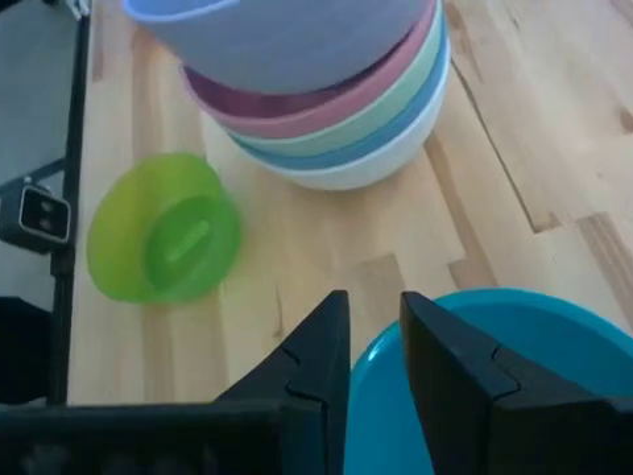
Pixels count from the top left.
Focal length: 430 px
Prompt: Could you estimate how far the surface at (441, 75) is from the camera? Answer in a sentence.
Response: The estimated depth of the surface at (441, 75) from the camera is 237 millimeters.

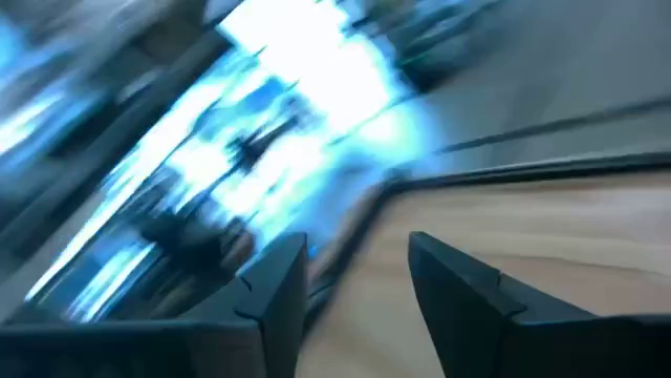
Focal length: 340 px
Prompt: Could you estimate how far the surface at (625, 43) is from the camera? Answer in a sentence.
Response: The estimated depth of the surface at (625, 43) from the camera is 1886 millimeters.

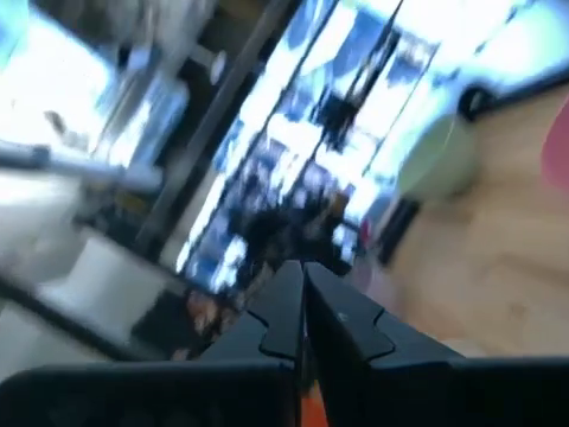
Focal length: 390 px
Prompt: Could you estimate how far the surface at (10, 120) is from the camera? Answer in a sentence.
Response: The estimated depth of the surface at (10, 120) from the camera is 2456 millimeters.

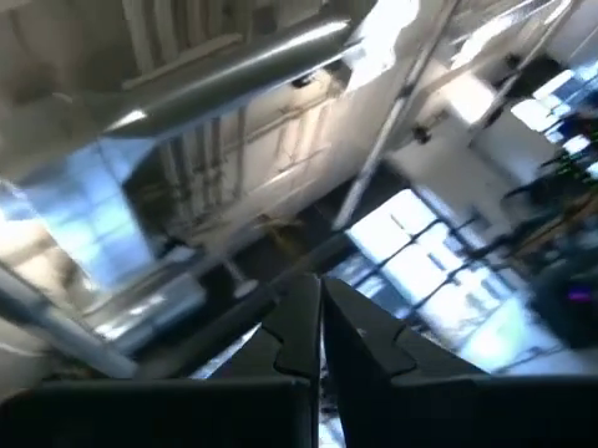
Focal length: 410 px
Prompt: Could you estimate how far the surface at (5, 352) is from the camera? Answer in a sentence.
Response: The estimated depth of the surface at (5, 352) from the camera is 3034 millimeters.

